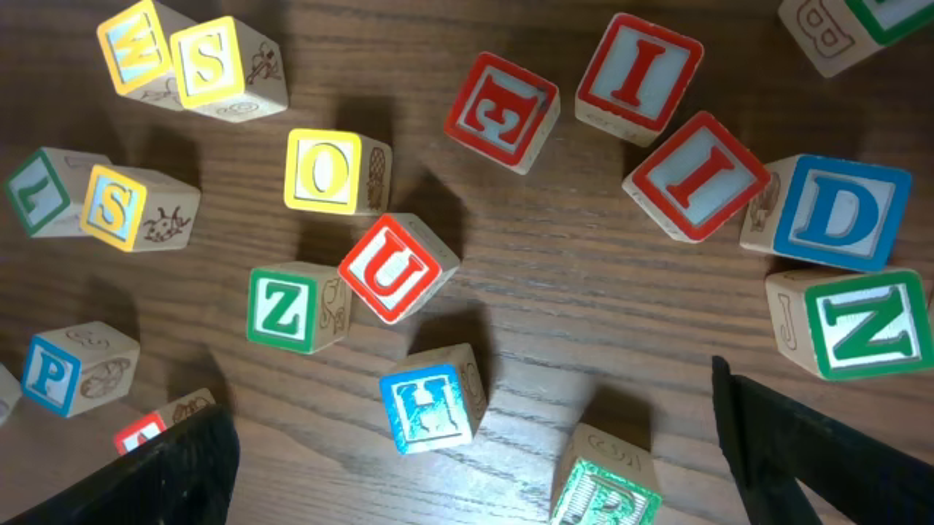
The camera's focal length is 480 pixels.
**If sunlight bounced off a mirror at the wooden cube near (507, 104) and landed on the yellow cube near (332, 155), which way in the frame would the reflected light travel, right or left?**
left

**If the yellow cube near (332, 155) got shoved away from the wooden cube near (507, 104), would it move to the right from the camera's view?**
no

**In top-left-origin pixel coordinates, is the y of the yellow cube near (332, 155) minus the y of the blue-faced cube near (432, 387) negative or positive?**
negative

